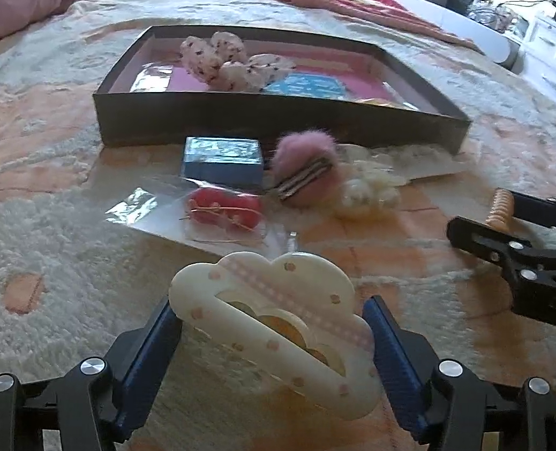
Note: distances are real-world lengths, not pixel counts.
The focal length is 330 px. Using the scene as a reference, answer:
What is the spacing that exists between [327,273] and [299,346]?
0.080 ft

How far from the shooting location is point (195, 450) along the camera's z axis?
3.63 inches

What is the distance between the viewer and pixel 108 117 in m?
0.19

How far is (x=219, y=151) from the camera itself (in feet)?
0.55

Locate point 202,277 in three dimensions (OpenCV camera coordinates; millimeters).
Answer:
(-23, 16, 97)

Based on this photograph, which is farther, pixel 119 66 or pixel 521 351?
pixel 119 66

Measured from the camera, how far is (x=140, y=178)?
181mm

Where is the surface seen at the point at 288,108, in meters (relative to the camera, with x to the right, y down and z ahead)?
(0.007, -0.077, 0.209)

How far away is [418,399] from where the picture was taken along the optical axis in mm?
64

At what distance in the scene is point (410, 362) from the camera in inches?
2.94

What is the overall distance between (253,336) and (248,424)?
41mm

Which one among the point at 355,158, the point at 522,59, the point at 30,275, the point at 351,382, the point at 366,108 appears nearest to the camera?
the point at 351,382

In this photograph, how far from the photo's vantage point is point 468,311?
0.15 meters

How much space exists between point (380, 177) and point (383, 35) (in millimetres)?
634

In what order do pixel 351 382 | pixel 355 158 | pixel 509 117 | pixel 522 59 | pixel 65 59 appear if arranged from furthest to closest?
pixel 522 59
pixel 509 117
pixel 65 59
pixel 355 158
pixel 351 382

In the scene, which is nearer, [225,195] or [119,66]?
[225,195]

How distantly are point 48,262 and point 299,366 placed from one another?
0.12m

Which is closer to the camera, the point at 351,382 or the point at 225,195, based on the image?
the point at 351,382

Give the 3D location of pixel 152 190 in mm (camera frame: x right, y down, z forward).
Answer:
(-69, -20, 173)

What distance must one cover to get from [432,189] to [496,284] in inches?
3.26

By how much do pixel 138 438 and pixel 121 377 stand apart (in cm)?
4.6

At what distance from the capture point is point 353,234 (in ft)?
0.56

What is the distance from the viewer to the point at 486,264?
0.17m
